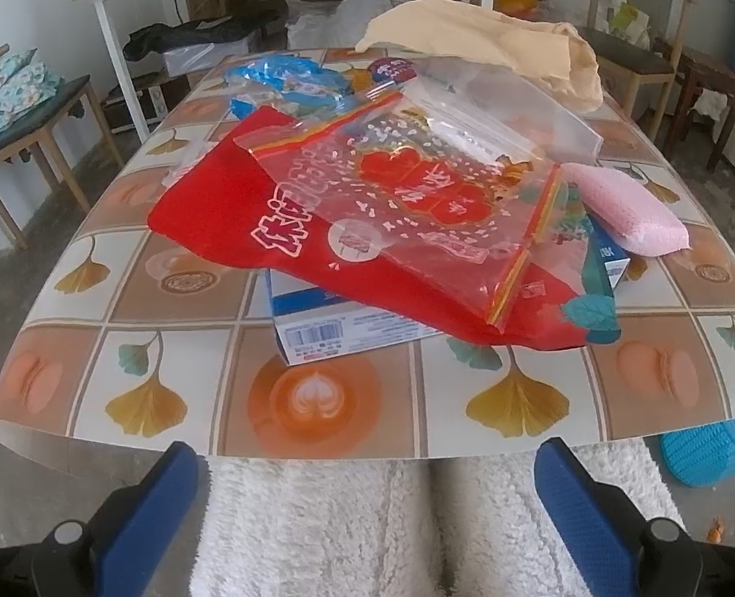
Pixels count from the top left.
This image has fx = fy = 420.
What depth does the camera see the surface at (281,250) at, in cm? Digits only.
17.4
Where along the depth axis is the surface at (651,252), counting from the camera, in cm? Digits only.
23.9
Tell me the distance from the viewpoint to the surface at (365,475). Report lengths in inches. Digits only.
8.0
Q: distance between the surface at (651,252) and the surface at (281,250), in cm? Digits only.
23.8
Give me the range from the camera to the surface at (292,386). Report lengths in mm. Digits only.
206
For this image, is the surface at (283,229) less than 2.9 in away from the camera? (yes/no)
no
